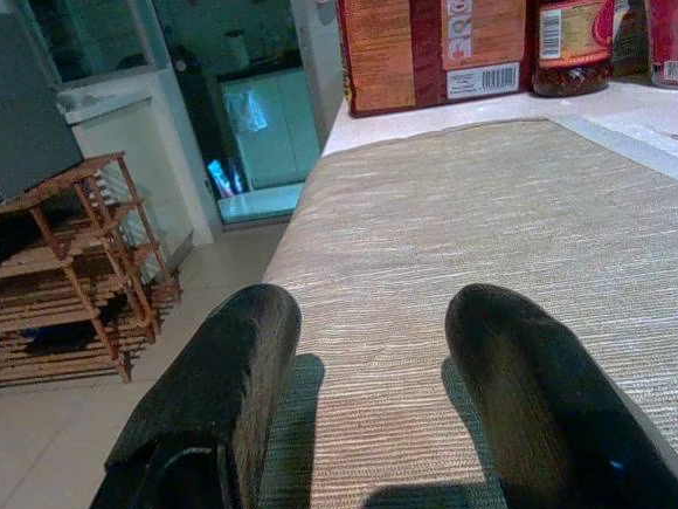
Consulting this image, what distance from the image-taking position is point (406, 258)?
0.193 metres

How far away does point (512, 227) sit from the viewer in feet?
0.650

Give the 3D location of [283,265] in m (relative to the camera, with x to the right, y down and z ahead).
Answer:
(-0.025, 0.005, 0.210)

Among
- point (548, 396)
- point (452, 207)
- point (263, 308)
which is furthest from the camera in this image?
point (452, 207)

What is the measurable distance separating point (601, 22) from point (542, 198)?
243mm

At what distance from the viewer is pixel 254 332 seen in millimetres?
84

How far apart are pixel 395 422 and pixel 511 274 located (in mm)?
77

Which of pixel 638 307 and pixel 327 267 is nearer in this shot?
pixel 638 307

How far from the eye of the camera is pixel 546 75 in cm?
39.9

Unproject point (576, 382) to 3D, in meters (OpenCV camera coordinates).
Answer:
(0.034, 0.018, 0.066)

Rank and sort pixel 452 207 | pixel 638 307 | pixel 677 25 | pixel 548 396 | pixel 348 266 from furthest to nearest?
pixel 677 25 > pixel 452 207 > pixel 348 266 > pixel 638 307 > pixel 548 396

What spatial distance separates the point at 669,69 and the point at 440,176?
0.221 m

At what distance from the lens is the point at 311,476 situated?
108 millimetres

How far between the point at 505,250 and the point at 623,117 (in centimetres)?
20.7

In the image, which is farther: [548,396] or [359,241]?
[359,241]

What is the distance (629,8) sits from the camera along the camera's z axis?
0.399 meters

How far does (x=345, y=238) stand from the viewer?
0.223 meters

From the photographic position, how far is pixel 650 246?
0.163 meters

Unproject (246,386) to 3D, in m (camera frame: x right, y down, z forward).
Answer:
(-0.014, 0.020, 0.069)

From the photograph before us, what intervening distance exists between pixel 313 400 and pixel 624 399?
0.270 feet

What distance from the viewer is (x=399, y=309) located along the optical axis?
0.528ft

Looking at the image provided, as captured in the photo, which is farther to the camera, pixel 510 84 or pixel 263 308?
pixel 510 84

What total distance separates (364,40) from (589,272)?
14.21 inches
